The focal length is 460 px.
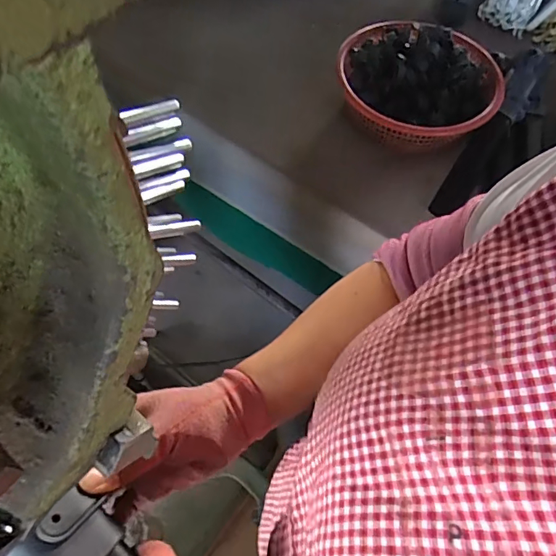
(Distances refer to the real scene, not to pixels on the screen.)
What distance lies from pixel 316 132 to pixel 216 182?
248 mm

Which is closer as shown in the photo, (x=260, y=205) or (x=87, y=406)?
(x=87, y=406)

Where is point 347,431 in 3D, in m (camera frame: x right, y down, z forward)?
(0.036, 0.078, 0.240)

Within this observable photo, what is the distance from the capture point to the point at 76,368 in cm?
16.9

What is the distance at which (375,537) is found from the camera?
20.4 cm

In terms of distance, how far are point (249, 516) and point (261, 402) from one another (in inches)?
37.40

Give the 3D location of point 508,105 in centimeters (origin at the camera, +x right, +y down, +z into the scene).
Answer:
(41.3, -30.8, 81.0)

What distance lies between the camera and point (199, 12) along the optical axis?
48.76 inches

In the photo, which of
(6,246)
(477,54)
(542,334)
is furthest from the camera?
(477,54)

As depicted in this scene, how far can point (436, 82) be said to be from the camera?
2.842ft

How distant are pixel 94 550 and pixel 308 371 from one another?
0.18 m

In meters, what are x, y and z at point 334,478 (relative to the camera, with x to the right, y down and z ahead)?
(0.028, 0.100, 0.236)

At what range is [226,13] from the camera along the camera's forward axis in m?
1.24

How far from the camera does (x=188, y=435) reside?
13.01 inches

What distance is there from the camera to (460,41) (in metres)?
0.88

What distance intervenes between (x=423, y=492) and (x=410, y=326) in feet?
0.27

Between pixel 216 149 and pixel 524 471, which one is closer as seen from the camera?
pixel 524 471

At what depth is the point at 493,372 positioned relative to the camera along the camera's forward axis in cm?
19.6

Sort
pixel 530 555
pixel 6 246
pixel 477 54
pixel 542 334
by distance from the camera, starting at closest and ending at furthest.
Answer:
pixel 6 246 < pixel 530 555 < pixel 542 334 < pixel 477 54

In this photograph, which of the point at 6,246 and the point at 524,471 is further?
the point at 524,471

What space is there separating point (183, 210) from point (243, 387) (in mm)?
920

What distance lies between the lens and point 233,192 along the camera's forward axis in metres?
1.00

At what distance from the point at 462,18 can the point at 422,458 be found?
1.18m
